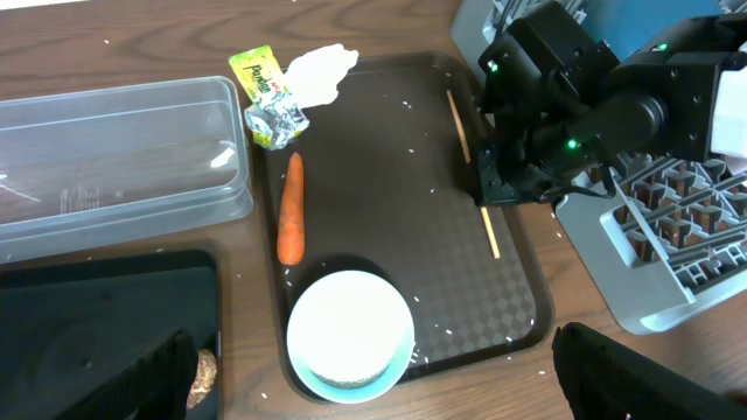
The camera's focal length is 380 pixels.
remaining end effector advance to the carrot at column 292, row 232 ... 28 centimetres
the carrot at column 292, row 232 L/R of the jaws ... Left
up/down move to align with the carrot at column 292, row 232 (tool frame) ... 13 centimetres down
